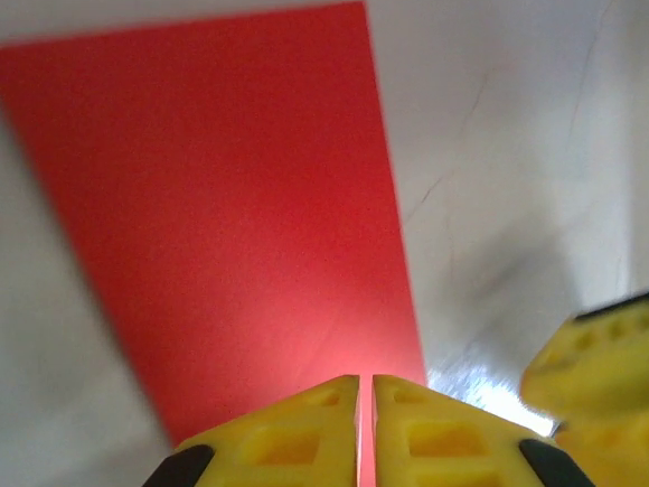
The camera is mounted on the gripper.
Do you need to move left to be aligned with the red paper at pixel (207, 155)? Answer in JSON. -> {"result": true}
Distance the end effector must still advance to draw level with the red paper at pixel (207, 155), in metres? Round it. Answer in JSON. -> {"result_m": 0.03}
